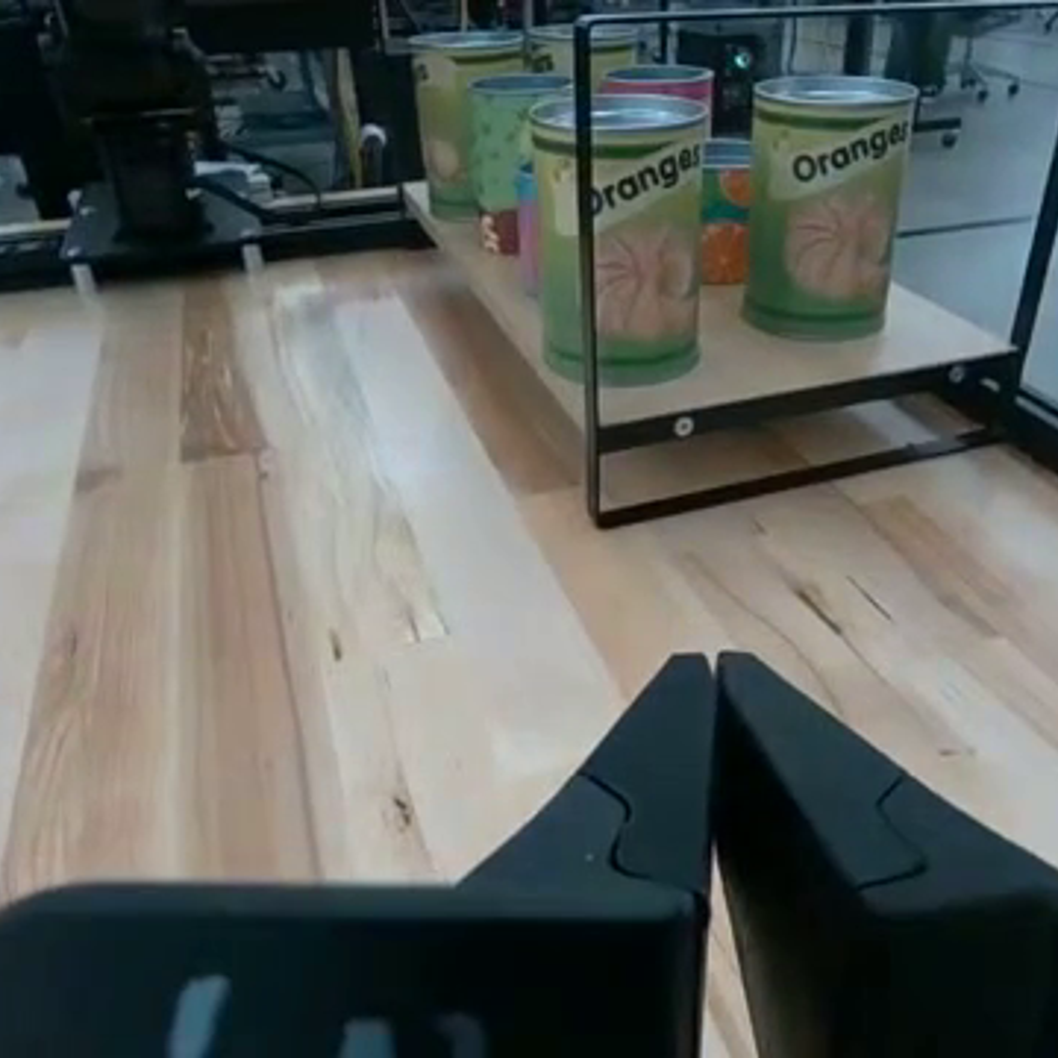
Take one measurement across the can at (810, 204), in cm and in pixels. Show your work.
Actual size ≈ 6.0 cm
Edge pixels: (754, 199), (894, 213)
Apparent size = √((894 - 754)² + (213 - 199)²) = 141 px
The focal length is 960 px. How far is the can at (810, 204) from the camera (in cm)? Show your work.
Depth = focal length · actual size / apparent size = 960 · 6.0 / 141 = 40.9 cm
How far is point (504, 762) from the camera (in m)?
0.282
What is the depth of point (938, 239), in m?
3.504
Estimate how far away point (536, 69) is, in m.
0.569
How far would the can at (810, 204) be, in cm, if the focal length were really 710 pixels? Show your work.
Depth = focal length · actual size / apparent size = 710 · 6.0 / 141 = 30.2 cm
